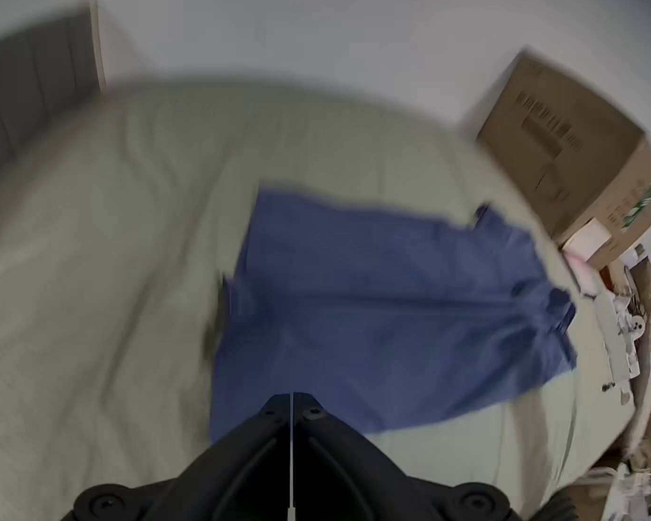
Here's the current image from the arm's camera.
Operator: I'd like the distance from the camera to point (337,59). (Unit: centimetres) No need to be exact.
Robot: 76 cm.
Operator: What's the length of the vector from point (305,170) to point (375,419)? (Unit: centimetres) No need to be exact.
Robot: 37 cm.
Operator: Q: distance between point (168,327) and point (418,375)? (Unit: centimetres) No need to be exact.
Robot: 27 cm.
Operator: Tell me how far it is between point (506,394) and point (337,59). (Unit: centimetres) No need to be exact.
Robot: 100 cm.
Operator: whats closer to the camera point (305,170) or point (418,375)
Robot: Point (418,375).
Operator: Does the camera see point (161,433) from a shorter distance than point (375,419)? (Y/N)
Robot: Y.
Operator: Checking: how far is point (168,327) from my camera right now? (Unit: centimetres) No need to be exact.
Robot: 23 cm.
